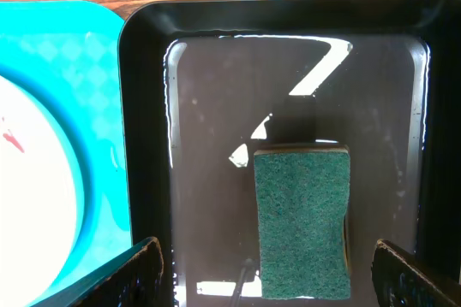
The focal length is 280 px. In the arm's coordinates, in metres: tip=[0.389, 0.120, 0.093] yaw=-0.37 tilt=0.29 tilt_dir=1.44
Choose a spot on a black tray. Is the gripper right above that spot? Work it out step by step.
Black tray: at (442, 23)
Going straight down, the gripper lands at: (274, 195)
Offset right in the picture ≈ 0.089 m
Offset up in the picture ≈ 0.097 m
Picture right, in the arm's axes = (cos(yaw), sin(yaw)) = (cos(-0.37), sin(-0.37)) = (0.932, -0.362)
Picture up, in the arm's axes = (-sin(yaw), cos(yaw)) = (0.362, 0.932)
Move = offset right · picture right + offset up · picture up = 0.089 · (0.932, -0.362) + 0.097 · (0.362, 0.932) = (0.118, 0.058) m
Goal = tip + move = (0.389, 0.120) + (0.118, 0.058) = (0.507, 0.178) m
Distance to move = √(0.118² + 0.058²) = 0.131 m
Lined up (within 0.02 m)? 0.131 ≥ 0.02, so no
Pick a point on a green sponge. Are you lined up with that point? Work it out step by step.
Green sponge: at (301, 174)
Going straight down, the gripper lands at: (274, 195)
Offset right in the picture ≈ 0.015 m
Offset up in the picture ≈ 0.013 m
Picture right, in the arm's axes = (cos(yaw), sin(yaw)) = (cos(-0.37), sin(-0.37)) = (0.932, -0.362)
Picture up, in the arm's axes = (-sin(yaw), cos(yaw)) = (0.362, 0.932)
Move = offset right · picture right + offset up · picture up = 0.015 · (0.932, -0.362) + 0.013 · (0.362, 0.932) = (0.019, 0.007) m
Goal = tip + move = (0.389, 0.120) + (0.019, 0.007) = (0.408, 0.127) m
Distance to move = √(0.019² + 0.007²) = 0.02025 m
Lined up (within 0.02 m)? 0.02025 ≥ 0.02, so no
